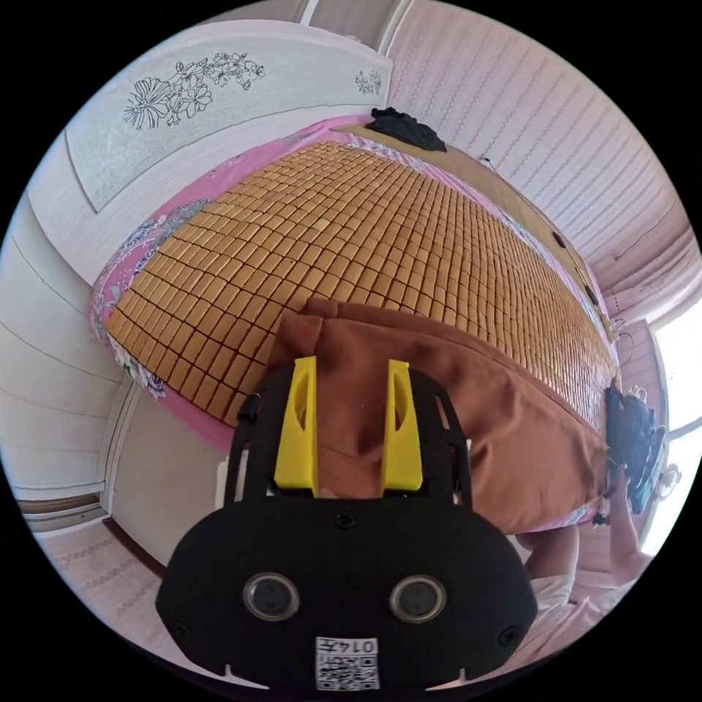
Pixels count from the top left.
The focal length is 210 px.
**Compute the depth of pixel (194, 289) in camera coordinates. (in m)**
Roughly 0.226m.

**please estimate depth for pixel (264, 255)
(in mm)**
Approximately 265mm.

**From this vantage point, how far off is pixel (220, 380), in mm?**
The camera is 206mm from pixel (220, 380).

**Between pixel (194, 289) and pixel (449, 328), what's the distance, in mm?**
About 360mm apart.

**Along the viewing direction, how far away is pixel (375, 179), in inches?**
Looks like 15.9in.

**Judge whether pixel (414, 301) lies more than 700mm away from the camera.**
no

